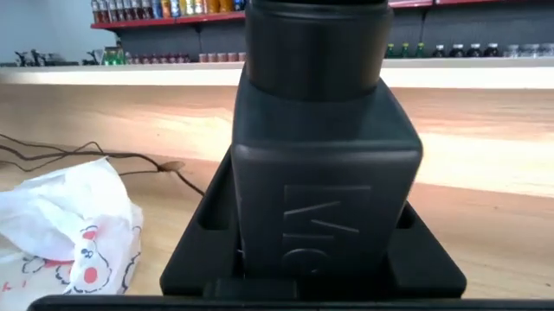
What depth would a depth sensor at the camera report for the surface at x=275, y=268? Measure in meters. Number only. 0.074
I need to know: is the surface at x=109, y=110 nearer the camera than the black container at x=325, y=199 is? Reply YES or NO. NO
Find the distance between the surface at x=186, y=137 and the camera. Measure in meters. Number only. 0.518
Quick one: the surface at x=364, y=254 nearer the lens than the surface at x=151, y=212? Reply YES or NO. YES
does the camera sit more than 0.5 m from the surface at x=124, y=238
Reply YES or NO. NO
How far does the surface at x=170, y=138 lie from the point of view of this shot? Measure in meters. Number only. 0.530
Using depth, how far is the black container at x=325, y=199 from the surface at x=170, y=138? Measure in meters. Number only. 0.517
